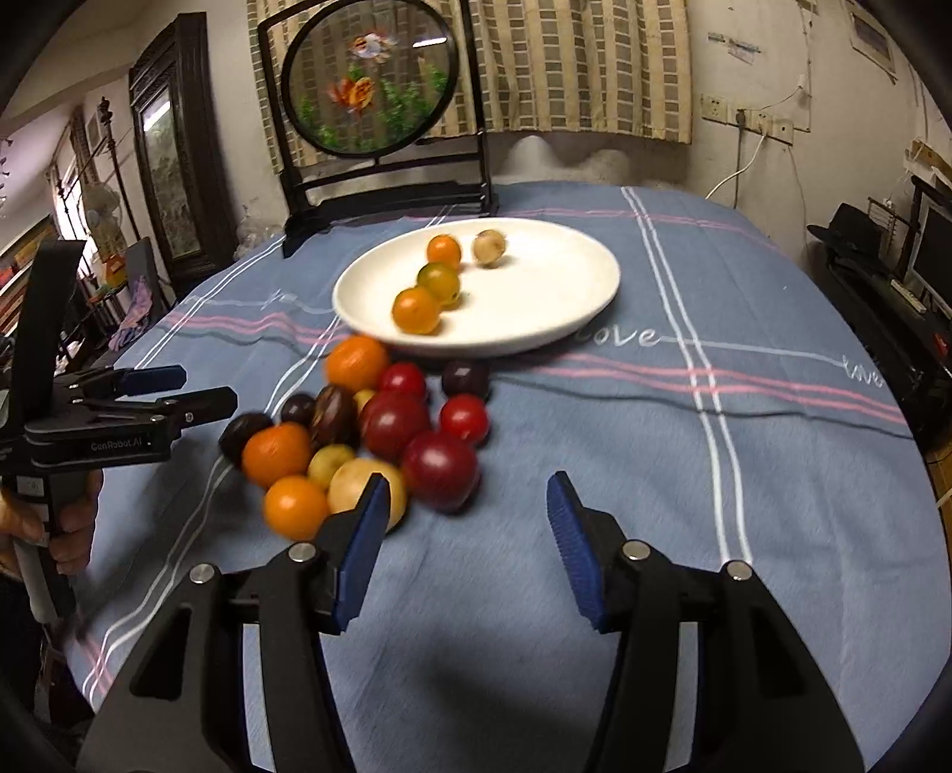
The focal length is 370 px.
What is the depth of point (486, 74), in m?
0.717
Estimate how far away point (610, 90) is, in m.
0.647
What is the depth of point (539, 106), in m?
0.779
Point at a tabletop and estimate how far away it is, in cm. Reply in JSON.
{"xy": [685, 476], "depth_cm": 16.6}
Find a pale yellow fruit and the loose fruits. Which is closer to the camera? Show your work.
Pale yellow fruit: pixel (349, 484), depth ≈ 16.1 cm
Loose fruits: pixel (381, 431), depth ≈ 18.4 cm
Compare the depths: 16.1 < 18.4
Closer to the camera: pale yellow fruit
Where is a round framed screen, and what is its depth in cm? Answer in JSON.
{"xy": [369, 90], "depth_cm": 39.6}
